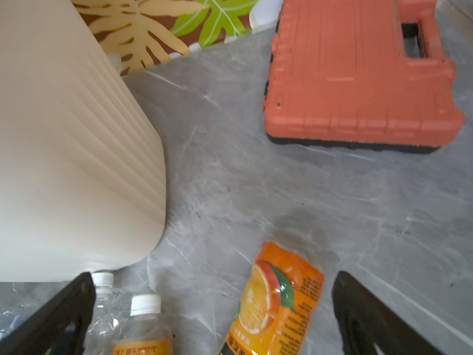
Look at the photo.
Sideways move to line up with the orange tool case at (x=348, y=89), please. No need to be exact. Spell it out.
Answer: right: sixteen centimetres
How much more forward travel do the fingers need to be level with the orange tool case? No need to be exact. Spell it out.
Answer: twenty-one centimetres
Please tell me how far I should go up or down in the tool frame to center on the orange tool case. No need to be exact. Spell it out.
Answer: up: three centimetres
